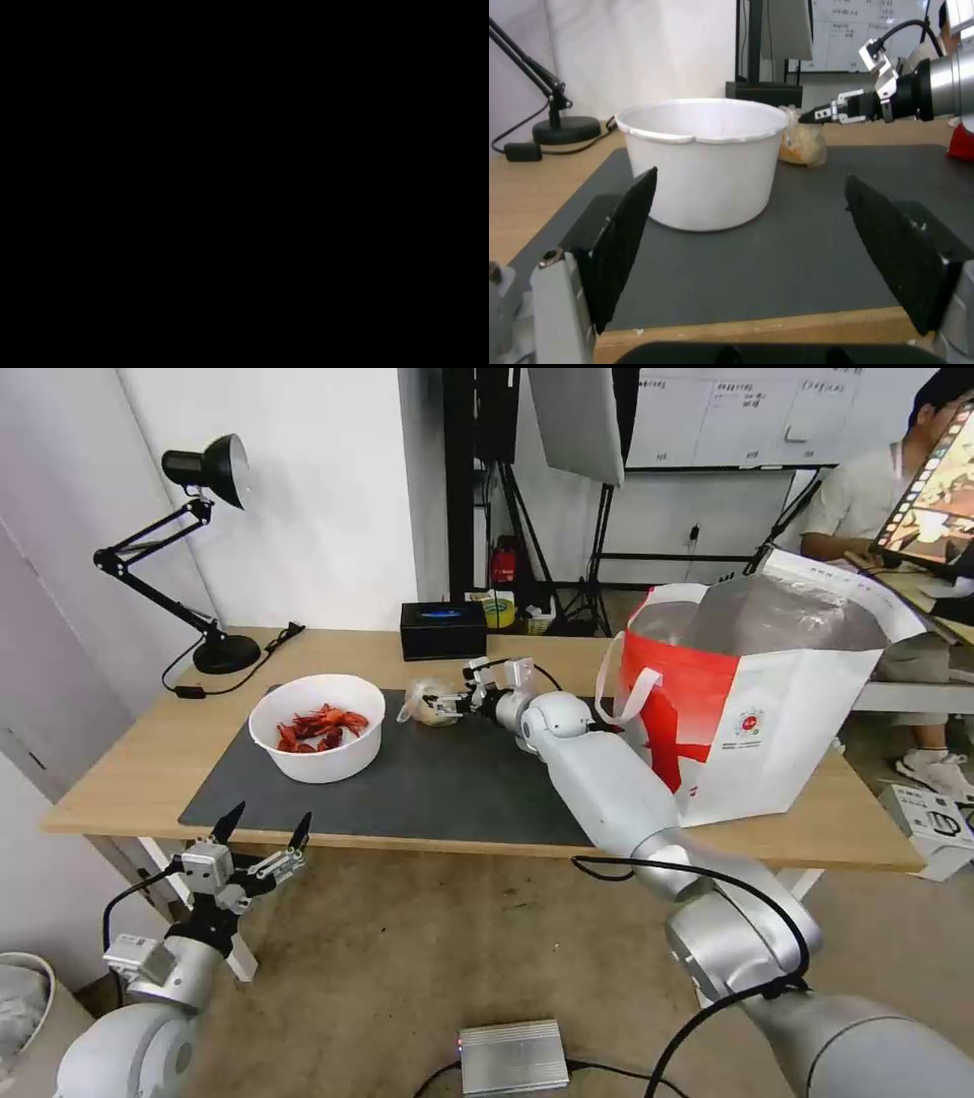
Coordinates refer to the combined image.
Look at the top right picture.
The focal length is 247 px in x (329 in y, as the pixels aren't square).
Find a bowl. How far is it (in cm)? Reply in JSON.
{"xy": [707, 157], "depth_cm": 24.5}
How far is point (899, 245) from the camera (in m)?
0.090
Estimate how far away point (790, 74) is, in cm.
271.6
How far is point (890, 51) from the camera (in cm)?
278.3
